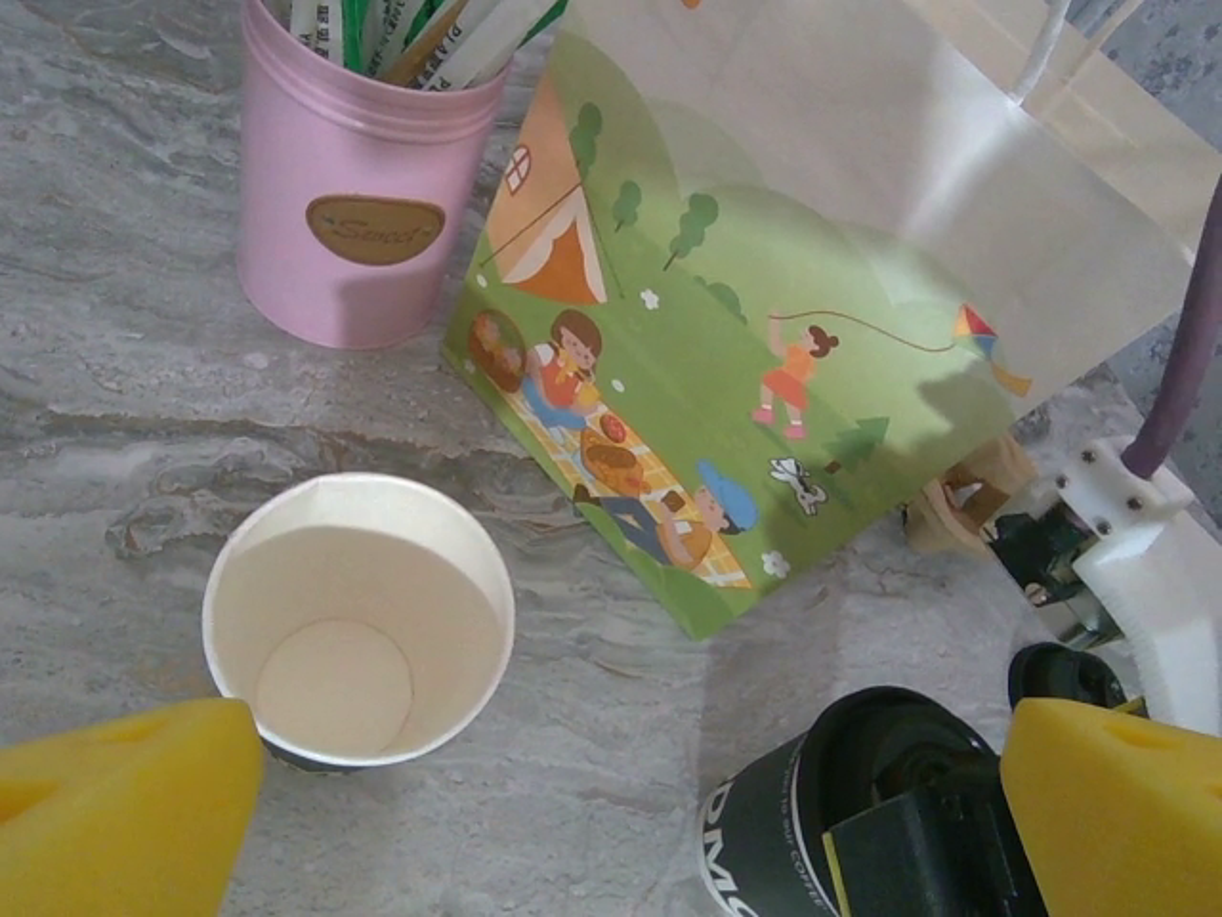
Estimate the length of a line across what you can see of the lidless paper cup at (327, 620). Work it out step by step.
Real size ≈ 8.7 cm
Edge pixels: (201, 620), (514, 620)
Size in pixels = 514 − 201 = 313 px
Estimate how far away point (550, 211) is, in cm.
31.0
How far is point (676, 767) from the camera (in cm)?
34.7
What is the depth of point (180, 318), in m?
0.361
